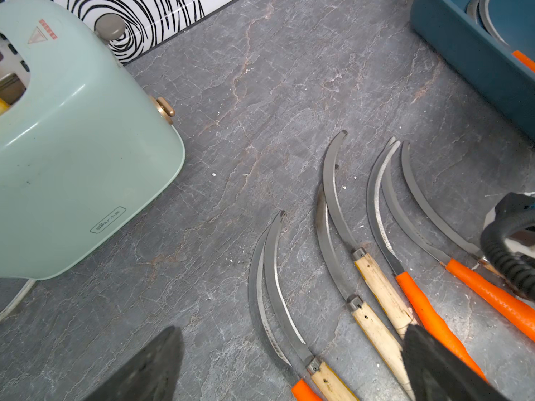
Operator: To keep the wood-handled sickle at pixel <400, 314> from colliding with the mint-green toaster at pixel <59, 171>, which sideways direction in the image should it not be moved, left or right?
A) left
B) right
Robot: A) left
Operator: If you widened the canvas to add room next to the wood-handled sickle at pixel <400, 314> on the side away from the mint-green toaster at pixel <59, 171>, which edge would you extend, left or right?
A) left
B) right
Robot: B) right
Operator: With y measured upward from the image's bottom edge, which of the wood-handled sickle at pixel <400, 314> or the mint-green toaster at pixel <59, 171> comes first when sorting by y ascending?
A) the wood-handled sickle
B) the mint-green toaster
Robot: A) the wood-handled sickle
